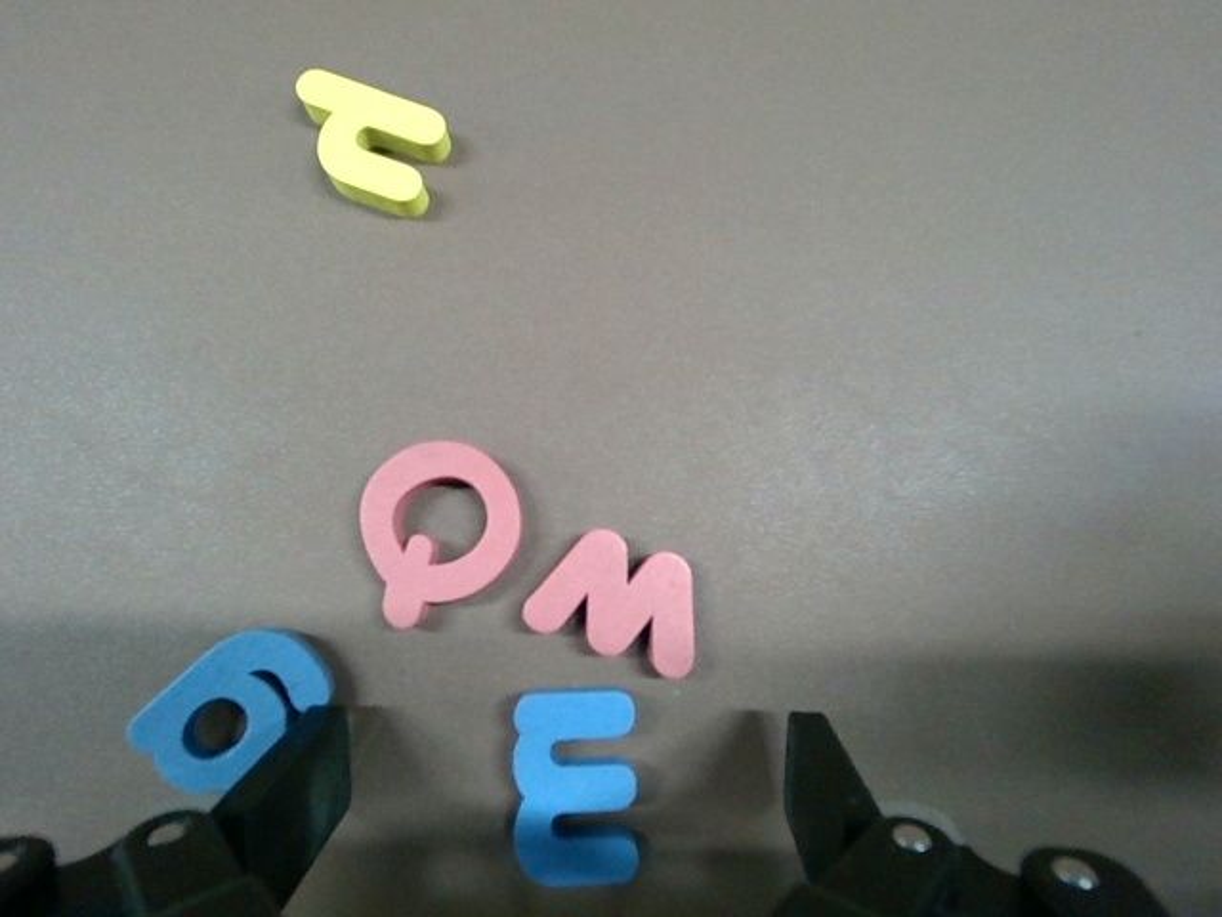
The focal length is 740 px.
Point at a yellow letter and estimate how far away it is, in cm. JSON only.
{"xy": [363, 119], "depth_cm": 16.0}
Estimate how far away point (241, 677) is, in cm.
14.2
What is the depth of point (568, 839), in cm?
14.5
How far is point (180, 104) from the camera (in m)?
0.166
